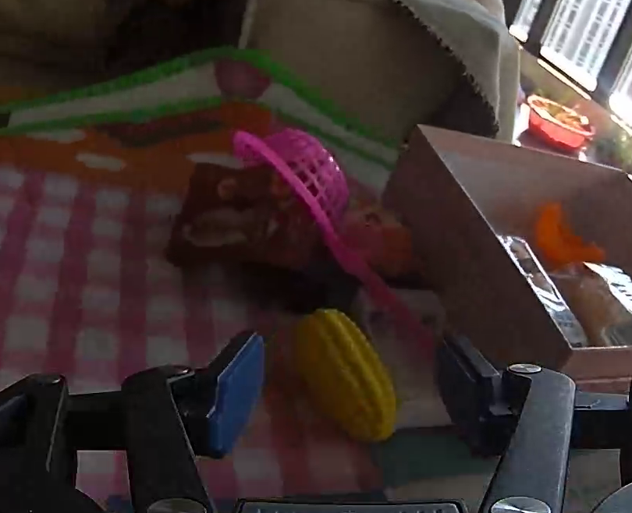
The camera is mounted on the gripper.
Give me the depth of the spot at [253, 226].
291 millimetres
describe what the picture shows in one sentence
A gripper's two jaws are open around a yellow corn-shaped object on a checked cloth, with a pink scoop and a packet behind it and an open cardboard box to the right.
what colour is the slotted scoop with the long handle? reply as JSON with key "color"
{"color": "pink"}
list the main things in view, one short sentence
A yellow ribbed corn-like toy, a pink slotted scoop, a brownish-red packet, an open cardboard box with items in it, a checked cloth and a red bowl in the background.
I'd like the distance from the camera to the yellow ribbed toy corn cob at [346, 374].
236 millimetres
Compare the depth of the spot at pixel [467, 466] and the spot at [311, 187]. Which is farther?
The spot at [311, 187]
Depth reading at the open pinkish-brown cardboard box at [471, 265]?
284 millimetres
